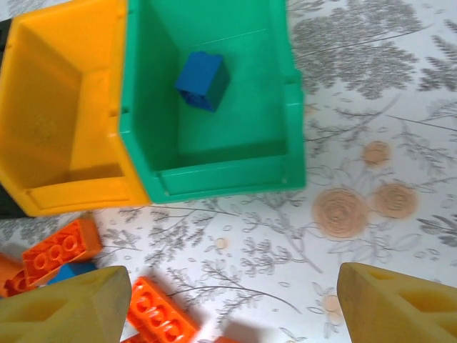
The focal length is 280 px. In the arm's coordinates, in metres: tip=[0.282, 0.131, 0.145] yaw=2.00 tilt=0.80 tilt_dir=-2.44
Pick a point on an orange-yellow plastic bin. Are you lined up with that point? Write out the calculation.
Orange-yellow plastic bin: pixel (65, 121)
Where the gripper would land, going straight down: (278, 270)
Gap right in the image: about -0.205 m
Gap up in the image: about 0.146 m
Image right, in the arm's axes = (cos(yaw), sin(yaw)) = (cos(2.00), sin(2.00)) = (-0.416, 0.909)
Image up, in the arm's axes = (-sin(yaw), cos(yaw)) = (-0.909, -0.416)
Move = gap right * image right + gap up * image up = -0.205 * (-0.416, 0.909) + 0.146 * (-0.909, -0.416) = (-0.047, -0.247) m
Goal = tip + move = (0.282, 0.131) + (-0.047, -0.247) = (0.235, -0.116) m
Distance to move = sqrt((-0.047)^2 + (-0.247)^2) = 0.251 m
Lined up (within 0.02 m)? 0.251 >= 0.02, so no
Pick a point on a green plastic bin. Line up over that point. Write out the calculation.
Green plastic bin: pixel (215, 179)
Where the gripper would land, going straight down: (278, 270)
Gap right in the image: about -0.037 m
Gap up in the image: about 0.063 m
Image right, in the arm's axes = (cos(yaw), sin(yaw)) = (cos(2.00), sin(2.00)) = (-0.416, 0.909)
Image up, in the arm's axes = (-sin(yaw), cos(yaw)) = (-0.909, -0.416)
Move = gap right * image right + gap up * image up = -0.037 * (-0.416, 0.909) + 0.063 * (-0.909, -0.416) = (-0.042, -0.060) m
Goal = tip + move = (0.282, 0.131) + (-0.042, -0.060) = (0.240, 0.071) m
Distance to move = sqrt((-0.042)^2 + (-0.060)^2) = 0.073 m
Lined up to begin with (within 0.02 m)? 0.073 >= 0.02, so no
